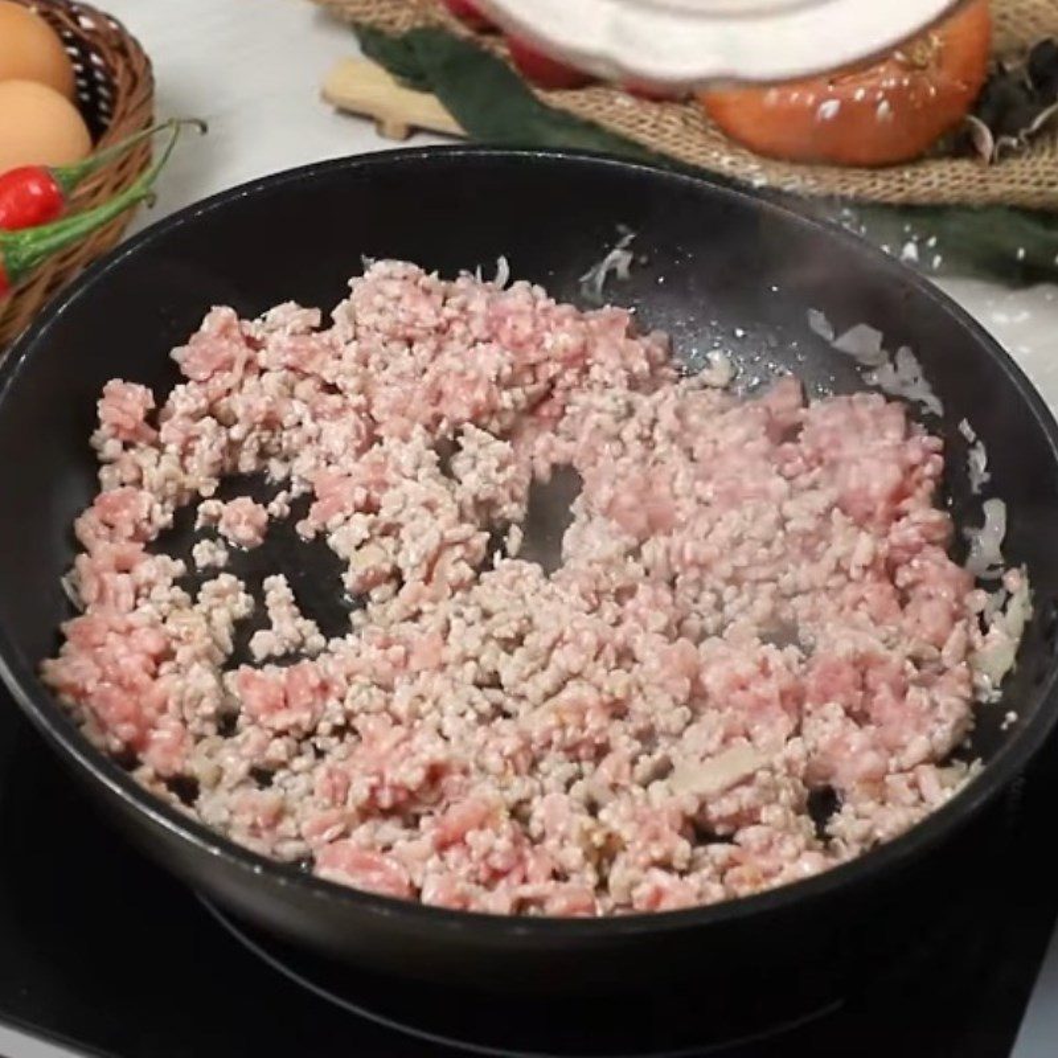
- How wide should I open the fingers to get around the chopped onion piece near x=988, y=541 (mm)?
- 9 mm
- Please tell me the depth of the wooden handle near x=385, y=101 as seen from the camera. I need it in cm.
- 77.9 cm
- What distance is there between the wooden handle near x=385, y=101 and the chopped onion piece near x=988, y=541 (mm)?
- 259 mm
